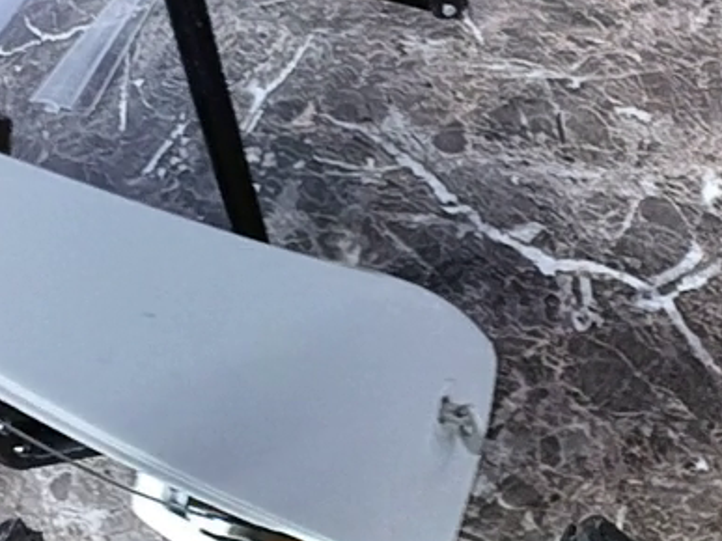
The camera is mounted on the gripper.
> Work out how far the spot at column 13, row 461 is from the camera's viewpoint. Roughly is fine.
21 centimeters
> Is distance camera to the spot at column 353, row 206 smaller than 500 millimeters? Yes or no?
yes
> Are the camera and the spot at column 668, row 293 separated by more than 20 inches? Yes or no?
no
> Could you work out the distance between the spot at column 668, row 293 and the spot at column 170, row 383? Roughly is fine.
17 centimeters
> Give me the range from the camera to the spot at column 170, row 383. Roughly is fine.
11 centimeters
